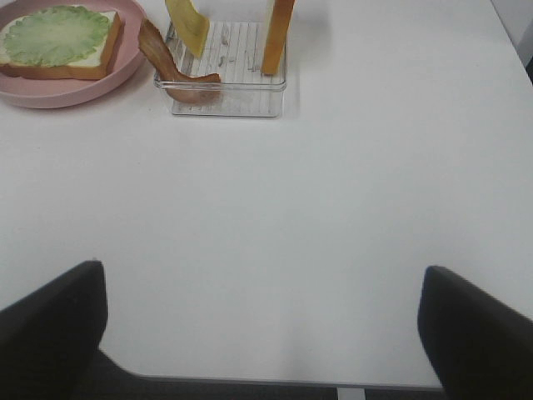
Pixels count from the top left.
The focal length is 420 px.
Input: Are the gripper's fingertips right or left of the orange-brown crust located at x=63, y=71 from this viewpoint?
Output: right
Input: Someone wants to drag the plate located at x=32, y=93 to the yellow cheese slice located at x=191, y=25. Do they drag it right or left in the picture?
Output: right
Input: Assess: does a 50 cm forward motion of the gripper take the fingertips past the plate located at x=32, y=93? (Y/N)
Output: Y
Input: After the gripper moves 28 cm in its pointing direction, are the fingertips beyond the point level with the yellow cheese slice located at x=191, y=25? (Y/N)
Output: N
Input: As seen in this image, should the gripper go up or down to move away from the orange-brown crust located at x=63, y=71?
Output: down
